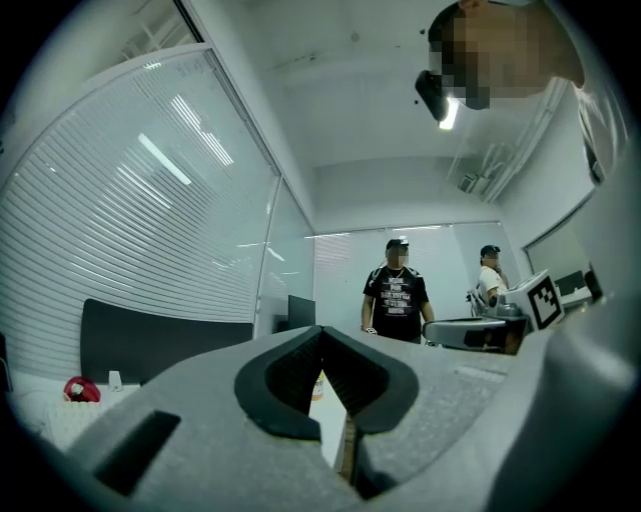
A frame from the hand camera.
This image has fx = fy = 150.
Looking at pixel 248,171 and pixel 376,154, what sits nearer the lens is pixel 248,171.
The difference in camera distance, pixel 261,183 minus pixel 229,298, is 398 millimetres.
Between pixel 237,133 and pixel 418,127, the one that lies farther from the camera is pixel 418,127.
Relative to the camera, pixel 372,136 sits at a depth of 2220 millimetres.
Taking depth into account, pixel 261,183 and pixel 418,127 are 2855 millimetres apart.
